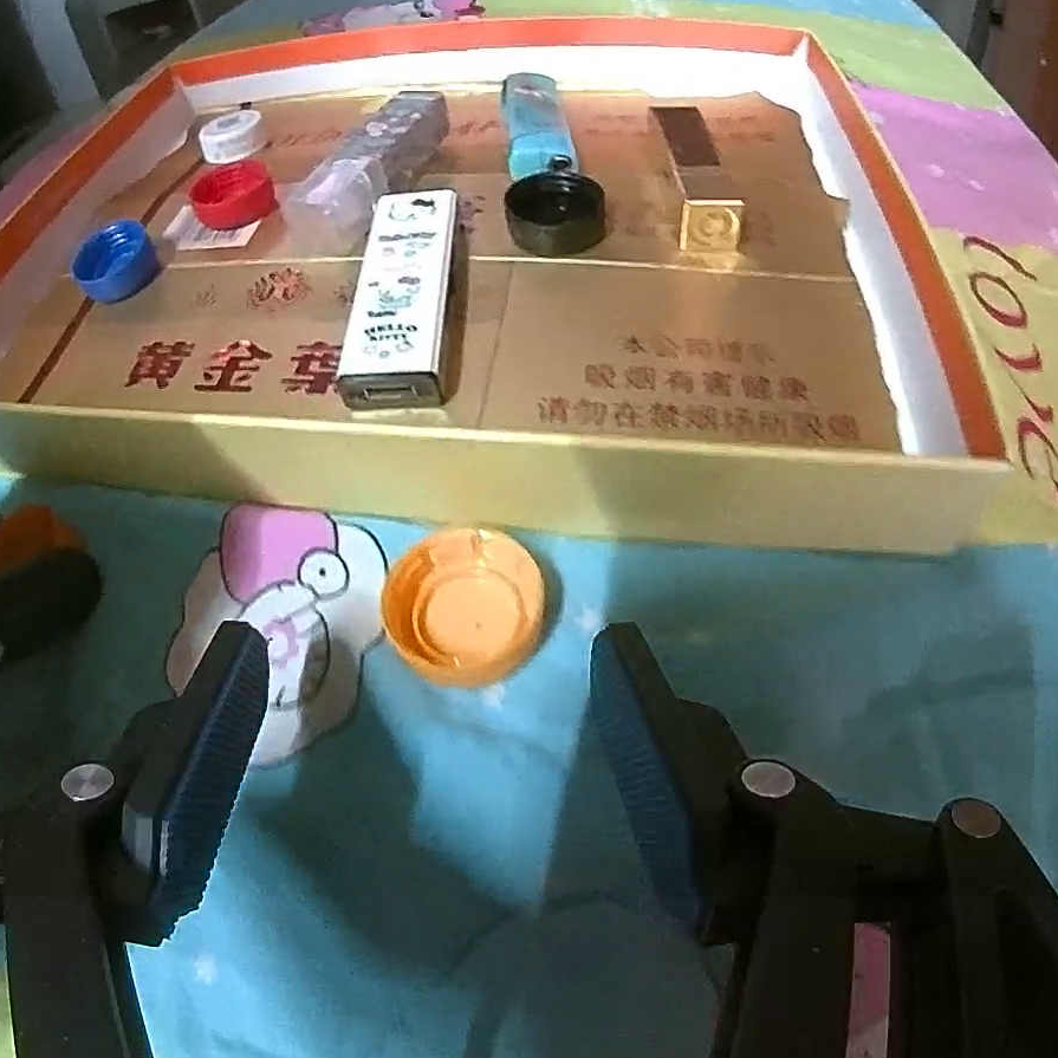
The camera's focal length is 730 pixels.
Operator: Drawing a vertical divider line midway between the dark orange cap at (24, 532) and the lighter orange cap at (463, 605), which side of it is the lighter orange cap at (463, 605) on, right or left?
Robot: Right
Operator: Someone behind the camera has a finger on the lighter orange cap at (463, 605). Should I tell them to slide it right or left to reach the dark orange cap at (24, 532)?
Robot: Left
